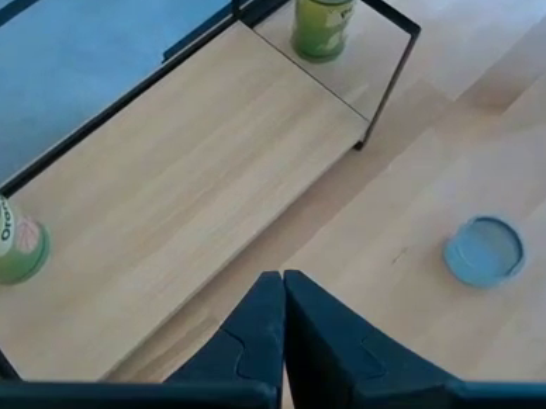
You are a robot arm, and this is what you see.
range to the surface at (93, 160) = 44.8 centimetres
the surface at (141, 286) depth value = 40.4 centimetres
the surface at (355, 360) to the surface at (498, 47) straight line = 62.8 centimetres
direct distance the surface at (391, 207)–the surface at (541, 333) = 18.4 centimetres
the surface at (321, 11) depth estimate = 49.3 centimetres
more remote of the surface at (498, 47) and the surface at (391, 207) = The surface at (498, 47)
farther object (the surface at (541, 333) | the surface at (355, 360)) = The surface at (541, 333)
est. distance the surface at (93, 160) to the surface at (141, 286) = 14.0 centimetres
